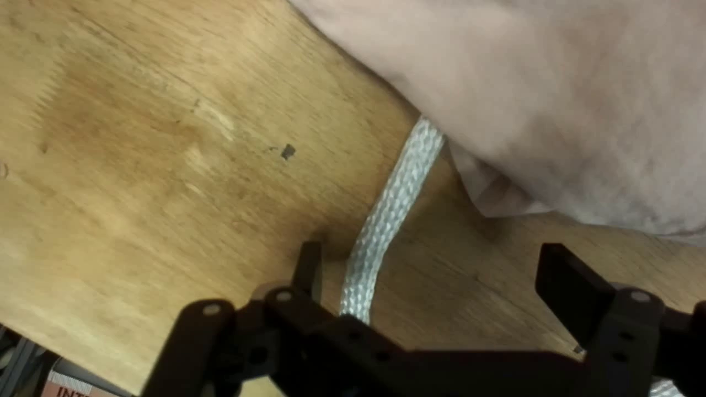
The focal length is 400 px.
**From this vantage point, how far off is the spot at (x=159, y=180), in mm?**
Looks like 170 mm.

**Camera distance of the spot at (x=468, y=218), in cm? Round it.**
17 cm.

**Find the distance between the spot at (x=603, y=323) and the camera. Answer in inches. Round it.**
Around 4 in.

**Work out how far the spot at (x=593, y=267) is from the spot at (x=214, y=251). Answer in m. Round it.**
Close to 0.16 m.

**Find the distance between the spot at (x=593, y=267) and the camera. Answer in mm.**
About 174 mm from the camera.

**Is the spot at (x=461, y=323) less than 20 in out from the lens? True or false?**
True.

